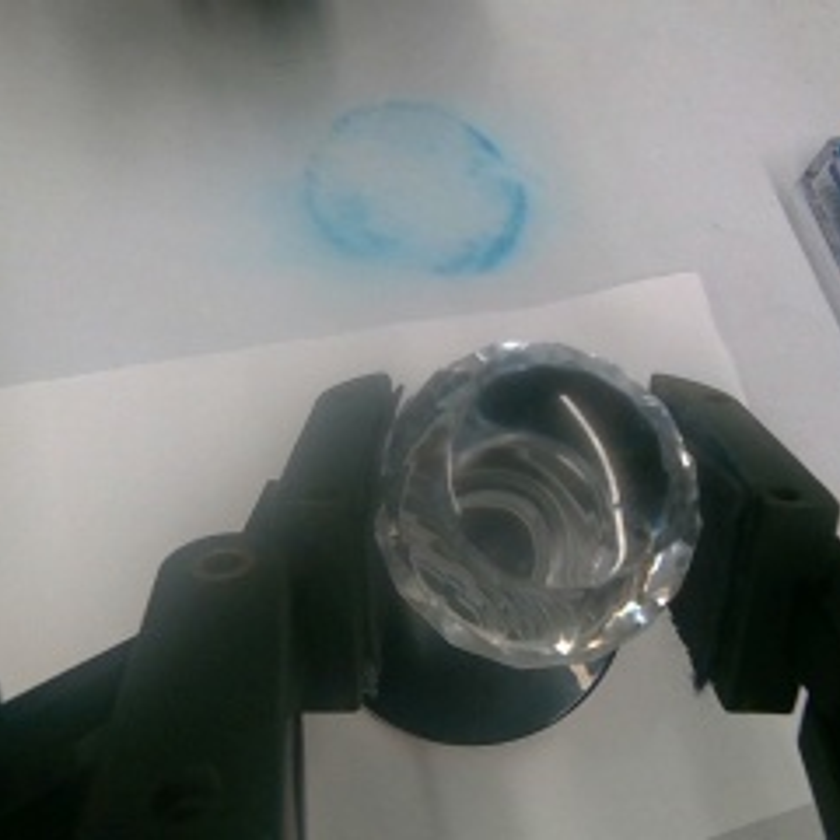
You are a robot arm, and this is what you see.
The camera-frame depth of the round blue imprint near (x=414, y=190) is 16.7 centimeters.
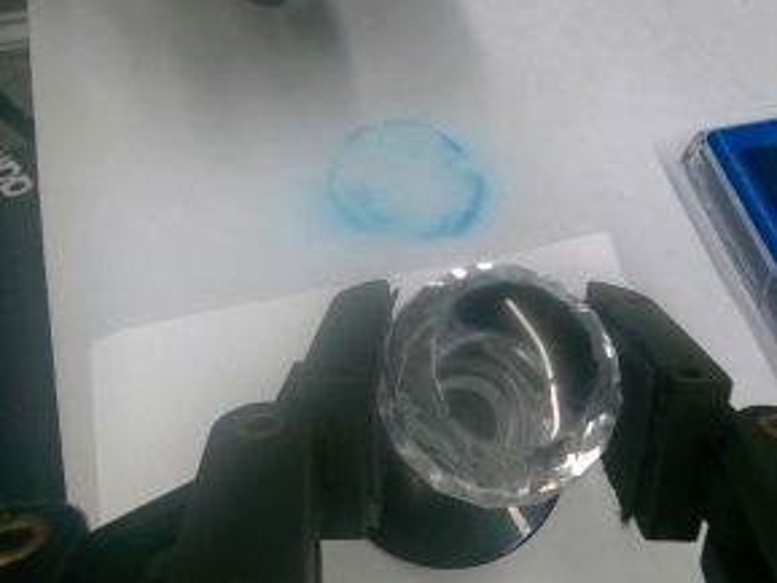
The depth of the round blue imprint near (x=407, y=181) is 18.4 centimeters.
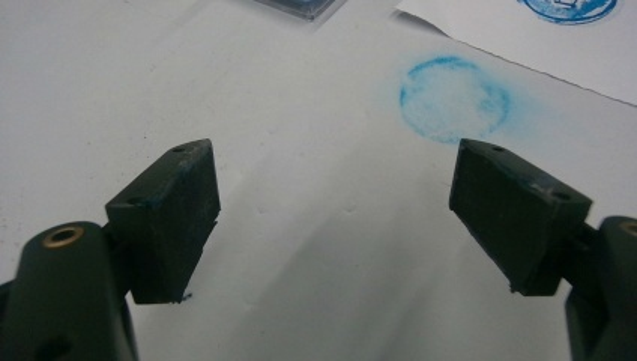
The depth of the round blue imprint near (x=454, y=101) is 14.4 centimeters.
